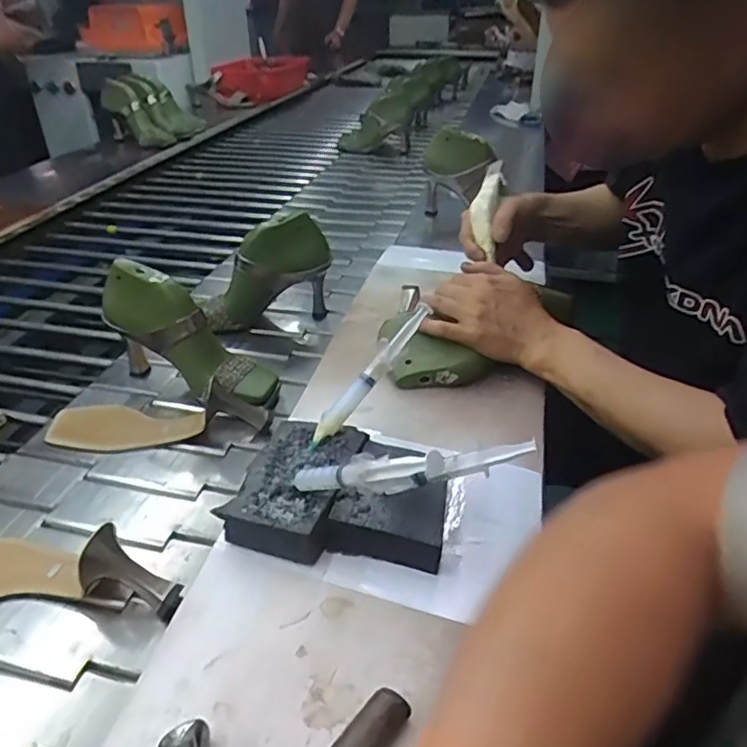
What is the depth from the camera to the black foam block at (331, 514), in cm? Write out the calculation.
Opposite edges: (212, 510), (442, 536)
Physical size across the view ≈ 18.9 cm
Size in the image = √((442 − 212)² + (536 − 510)²) = 231 px
Focal length ≈ 610 px
Distance = focal length × physical size ÷ size in the image = 610 × 18.9 ÷ 231 = 49.9 cm
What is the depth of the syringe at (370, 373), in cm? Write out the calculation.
Opposite edges: (430, 308), (310, 446)
Physical size across the view ≈ 16.3 cm
Size in the image = √((430 − 310)² + (446 − 308)²) = 183 px
Distance = focal length × physical size ÷ size in the image = 610 × 16.3 ÷ 183 = 54.3 cm
